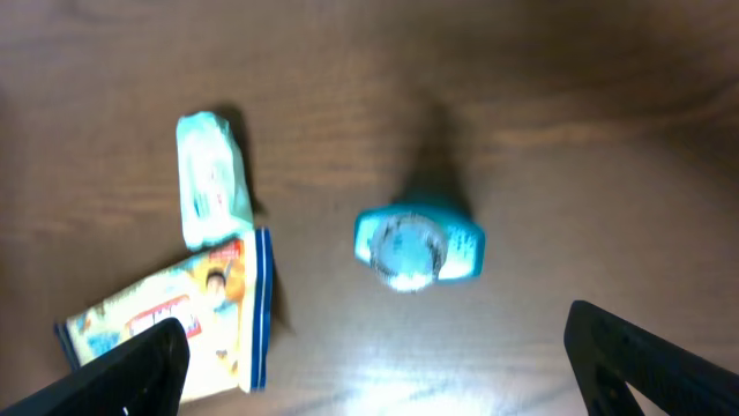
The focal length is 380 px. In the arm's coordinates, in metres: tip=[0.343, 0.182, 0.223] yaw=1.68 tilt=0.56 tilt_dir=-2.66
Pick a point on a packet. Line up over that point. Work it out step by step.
Packet: pixel (214, 192)
Spot straight below the gripper: (428, 271)
Error right in the image ≈ -0.181 m
Error up in the image ≈ 0.068 m
Image right, in the arm's axes = (cos(yaw), sin(yaw)) = (cos(1.68), sin(1.68)) = (-0.109, 0.994)
Image up, in the arm's axes = (-sin(yaw), cos(yaw)) = (-0.994, -0.109)
Move = error right * image right + error up * image up = -0.181 * (-0.109, 0.994) + 0.068 * (-0.994, -0.109) = (-0.048, -0.187) m
New position = tip + move = (0.343, 0.182) + (-0.048, -0.187) = (0.295, -0.005) m
Distance to move = sqrt((-0.048)^2 + (-0.187)^2) = 0.193 m
Lined up already (within 0.02 m)? 0.193 >= 0.02, so no
